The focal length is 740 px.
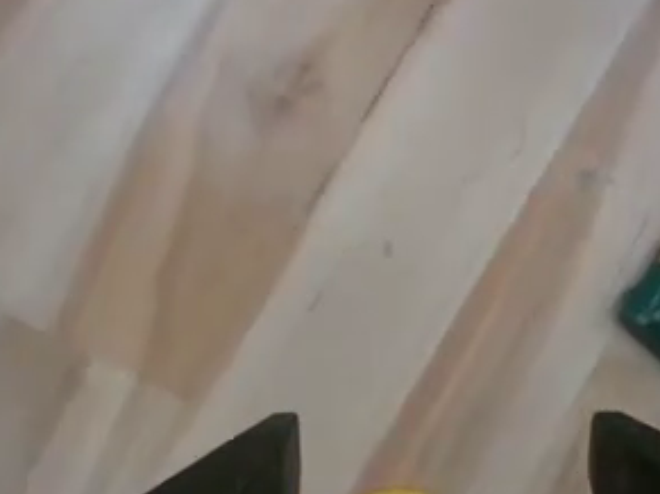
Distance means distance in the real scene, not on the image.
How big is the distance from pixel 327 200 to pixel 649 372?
0.112 meters

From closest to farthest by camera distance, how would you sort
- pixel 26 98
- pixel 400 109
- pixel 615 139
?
1. pixel 26 98
2. pixel 400 109
3. pixel 615 139

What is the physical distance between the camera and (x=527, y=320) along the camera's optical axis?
189 mm

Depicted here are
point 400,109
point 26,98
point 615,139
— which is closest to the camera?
point 26,98

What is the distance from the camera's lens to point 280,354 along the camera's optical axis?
16.8 cm

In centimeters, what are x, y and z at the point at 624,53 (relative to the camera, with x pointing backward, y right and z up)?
(-18.7, 7.6, 5.0)

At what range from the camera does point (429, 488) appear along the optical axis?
18.6 cm

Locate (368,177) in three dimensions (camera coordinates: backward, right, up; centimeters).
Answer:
(-16.9, 0.9, 1.5)

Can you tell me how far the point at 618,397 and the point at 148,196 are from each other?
0.140 metres

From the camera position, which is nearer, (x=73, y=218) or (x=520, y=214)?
(x=73, y=218)

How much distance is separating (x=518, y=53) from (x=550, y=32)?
0.010 meters

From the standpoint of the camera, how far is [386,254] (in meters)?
0.173

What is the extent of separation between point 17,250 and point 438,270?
0.304ft

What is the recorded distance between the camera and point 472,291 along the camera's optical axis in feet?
0.599

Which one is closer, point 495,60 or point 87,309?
point 87,309

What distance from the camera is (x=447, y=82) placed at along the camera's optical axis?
0.565 ft

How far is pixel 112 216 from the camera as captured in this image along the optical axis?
15.2cm

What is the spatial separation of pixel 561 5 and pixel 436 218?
60 millimetres

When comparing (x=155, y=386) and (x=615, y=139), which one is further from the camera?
(x=615, y=139)

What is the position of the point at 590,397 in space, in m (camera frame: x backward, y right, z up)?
(-0.200, 0.074, -0.043)

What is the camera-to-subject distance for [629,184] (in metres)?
0.194

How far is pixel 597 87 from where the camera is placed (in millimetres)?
186

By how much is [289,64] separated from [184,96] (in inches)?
0.91
